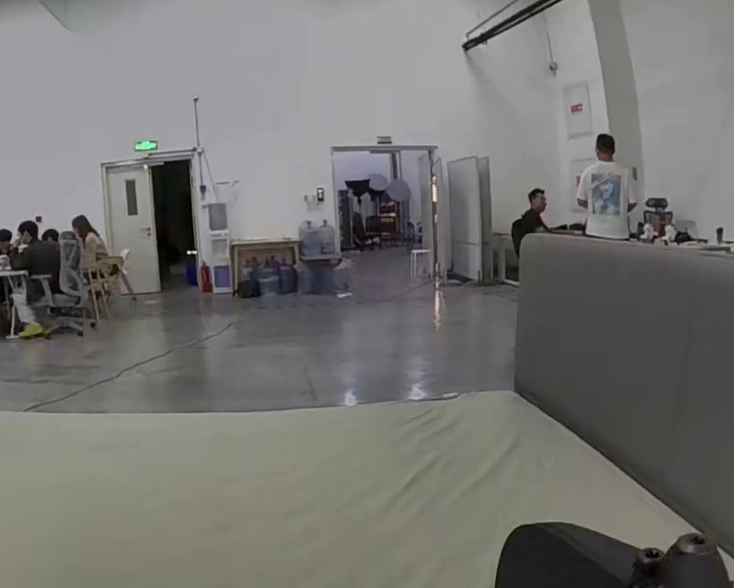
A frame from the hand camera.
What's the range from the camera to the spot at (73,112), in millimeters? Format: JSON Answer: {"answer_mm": 5846}
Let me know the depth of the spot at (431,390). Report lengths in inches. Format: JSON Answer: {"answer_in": 118.5}
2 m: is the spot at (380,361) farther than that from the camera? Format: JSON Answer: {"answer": true}
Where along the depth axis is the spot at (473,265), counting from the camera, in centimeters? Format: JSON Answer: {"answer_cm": 696.5}
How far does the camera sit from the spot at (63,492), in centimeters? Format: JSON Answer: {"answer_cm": 86.5}
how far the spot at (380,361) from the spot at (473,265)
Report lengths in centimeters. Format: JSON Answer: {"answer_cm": 375.1}
